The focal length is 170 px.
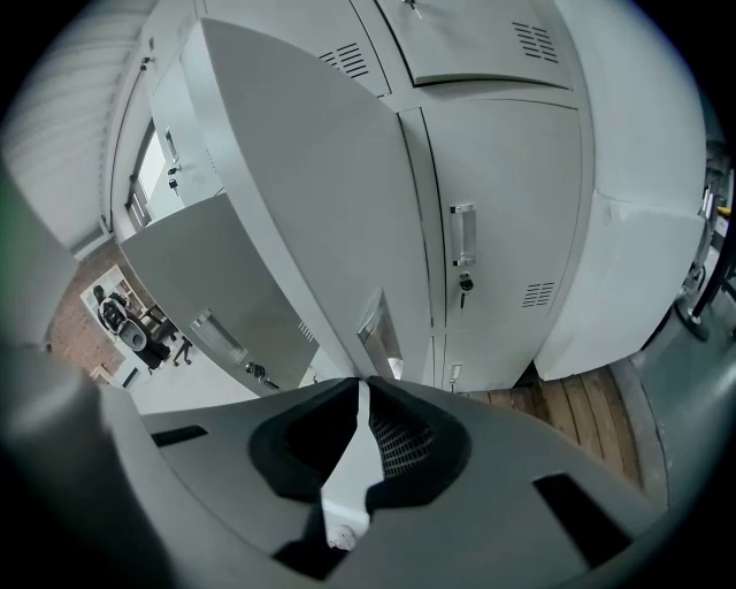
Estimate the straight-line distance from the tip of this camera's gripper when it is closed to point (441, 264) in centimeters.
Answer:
25.8

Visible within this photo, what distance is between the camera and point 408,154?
0.203 metres

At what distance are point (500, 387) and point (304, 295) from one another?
78.9 cm

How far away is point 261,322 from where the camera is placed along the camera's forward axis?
0.302 meters

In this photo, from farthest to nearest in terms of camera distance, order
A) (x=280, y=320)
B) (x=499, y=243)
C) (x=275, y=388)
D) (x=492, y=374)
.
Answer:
1. (x=492, y=374)
2. (x=280, y=320)
3. (x=275, y=388)
4. (x=499, y=243)

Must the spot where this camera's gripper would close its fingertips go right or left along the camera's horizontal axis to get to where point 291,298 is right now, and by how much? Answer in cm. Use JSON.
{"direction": "left", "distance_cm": 3.1}

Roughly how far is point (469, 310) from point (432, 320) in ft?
0.279

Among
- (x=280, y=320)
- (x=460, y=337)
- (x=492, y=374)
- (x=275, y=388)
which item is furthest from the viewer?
(x=492, y=374)

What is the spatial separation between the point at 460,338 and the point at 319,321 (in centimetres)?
41.9

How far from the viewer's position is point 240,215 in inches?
2.57

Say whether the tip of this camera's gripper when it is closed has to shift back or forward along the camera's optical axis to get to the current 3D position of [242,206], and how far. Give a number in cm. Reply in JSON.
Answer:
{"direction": "back", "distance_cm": 4.4}

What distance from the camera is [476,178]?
0.645 ft

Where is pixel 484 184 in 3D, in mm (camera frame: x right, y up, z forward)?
(175, 155, 197)

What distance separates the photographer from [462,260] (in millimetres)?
278

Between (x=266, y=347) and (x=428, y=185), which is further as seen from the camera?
(x=266, y=347)

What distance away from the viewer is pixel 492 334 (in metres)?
0.364

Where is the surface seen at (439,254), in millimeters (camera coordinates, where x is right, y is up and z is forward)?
(133, 65, 284)

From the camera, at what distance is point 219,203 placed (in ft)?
0.734

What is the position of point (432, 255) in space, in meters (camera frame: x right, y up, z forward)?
(0.121, 0.063, 0.288)

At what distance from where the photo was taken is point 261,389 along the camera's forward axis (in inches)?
10.70

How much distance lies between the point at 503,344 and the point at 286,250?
20.91 inches

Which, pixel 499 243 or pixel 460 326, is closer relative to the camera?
pixel 499 243

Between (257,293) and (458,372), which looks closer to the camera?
(257,293)

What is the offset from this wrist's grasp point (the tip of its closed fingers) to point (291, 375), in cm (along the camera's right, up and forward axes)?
(-15.3, -13.4, 24.2)

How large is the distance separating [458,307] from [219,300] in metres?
0.447

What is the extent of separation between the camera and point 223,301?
0.774 ft

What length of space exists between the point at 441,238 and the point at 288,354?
1.250 ft
